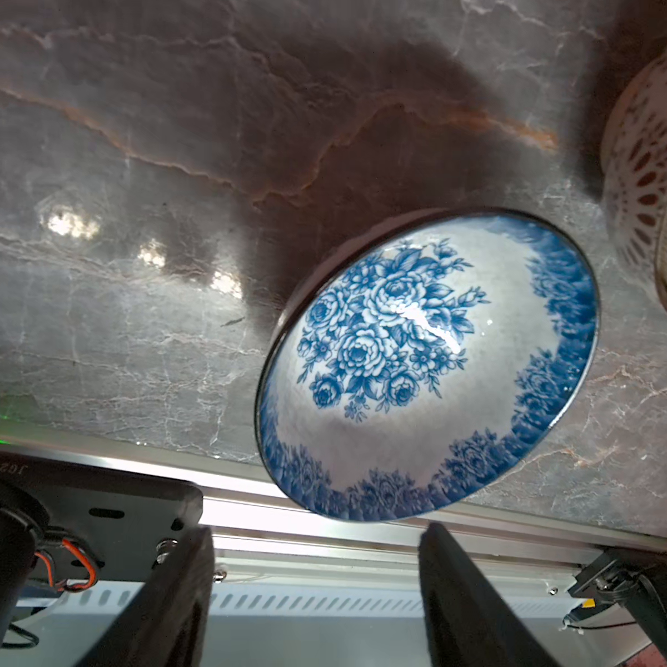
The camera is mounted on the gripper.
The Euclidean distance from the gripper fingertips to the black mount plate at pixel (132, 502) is 12.8 centimetres.
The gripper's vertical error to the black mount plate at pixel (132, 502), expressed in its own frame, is 6.4 centimetres down.
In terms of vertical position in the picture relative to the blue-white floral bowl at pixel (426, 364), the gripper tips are further down.
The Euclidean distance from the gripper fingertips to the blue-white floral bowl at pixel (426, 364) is 9.9 centimetres.
